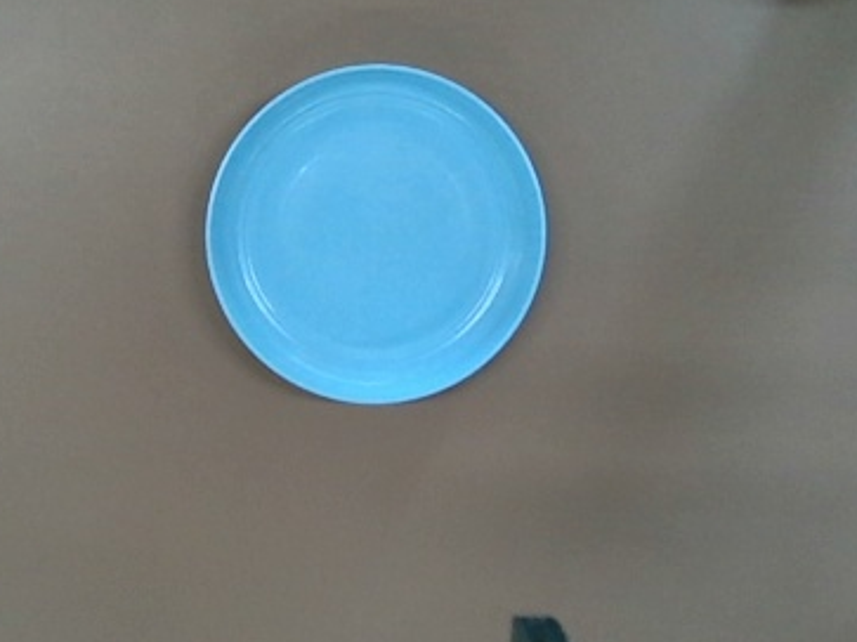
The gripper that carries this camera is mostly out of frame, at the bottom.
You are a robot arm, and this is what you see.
1. does the gripper's pointing line pass within 0.04 meters of the blue plate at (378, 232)
no
2. How far ahead of your fingertips is the blue plate, counting only the way the gripper faces (m)? A rough figure will do. Digits only.
0.40
